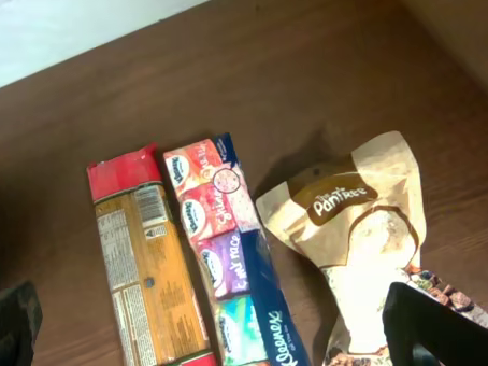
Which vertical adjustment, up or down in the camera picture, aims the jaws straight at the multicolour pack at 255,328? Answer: down
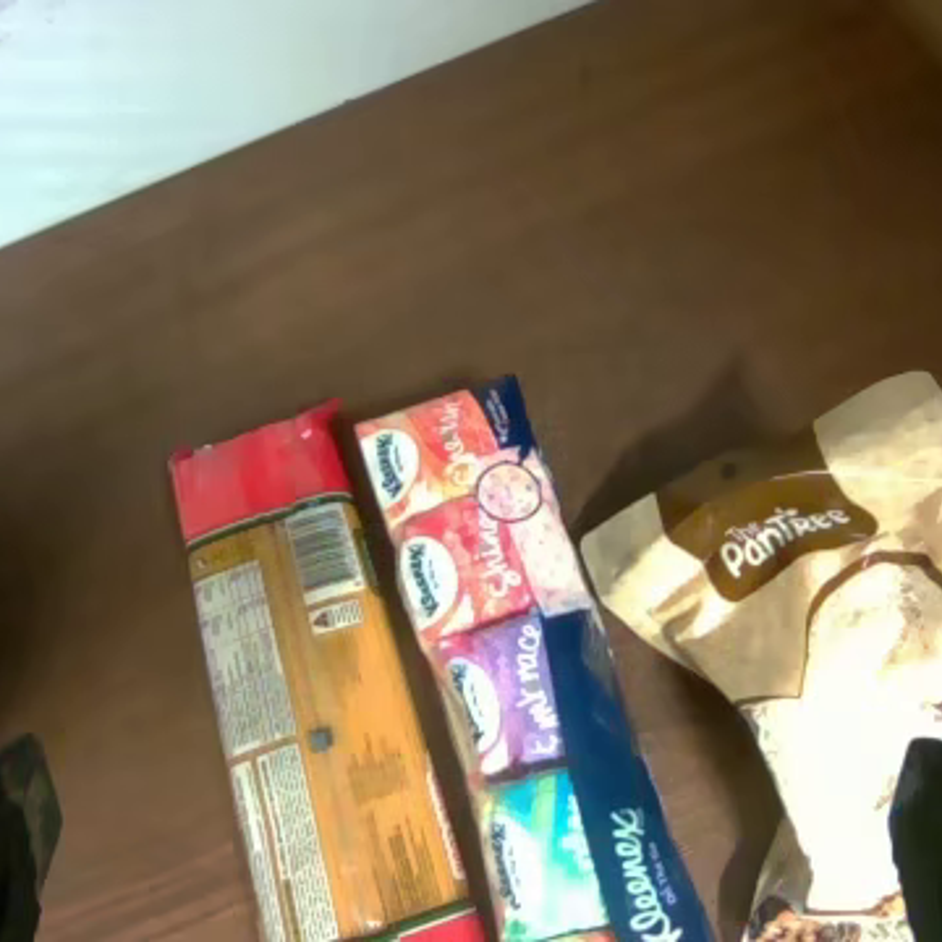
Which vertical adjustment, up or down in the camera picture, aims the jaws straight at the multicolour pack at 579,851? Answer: down
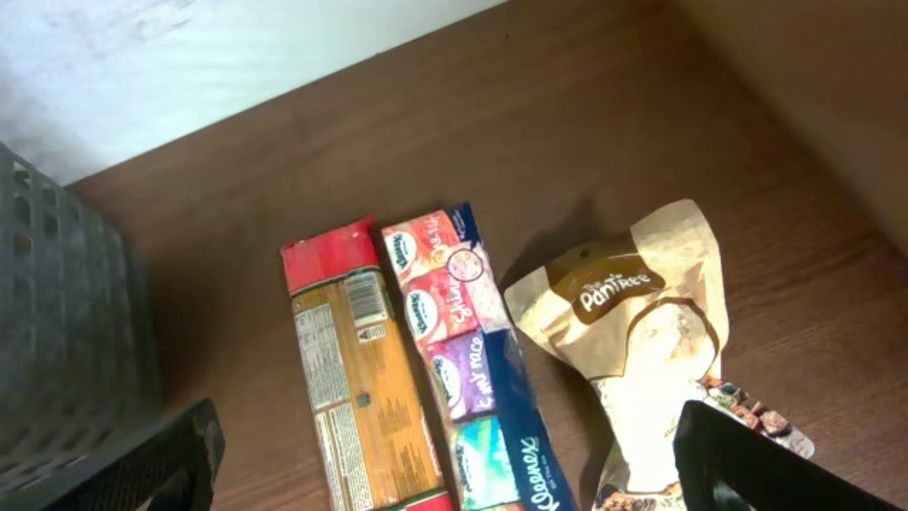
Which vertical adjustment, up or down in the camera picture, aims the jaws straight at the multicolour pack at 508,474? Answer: down
